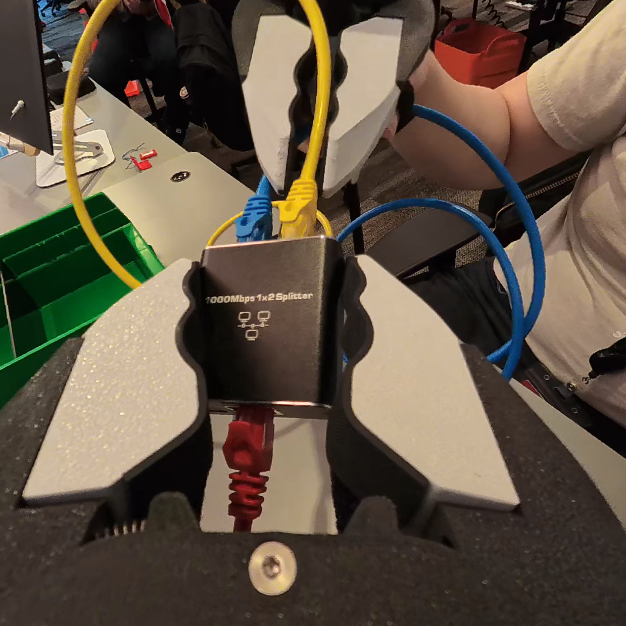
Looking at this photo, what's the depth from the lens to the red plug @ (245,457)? 116 mm.
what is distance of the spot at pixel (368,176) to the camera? 1866 mm.
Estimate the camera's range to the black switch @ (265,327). 118 mm.
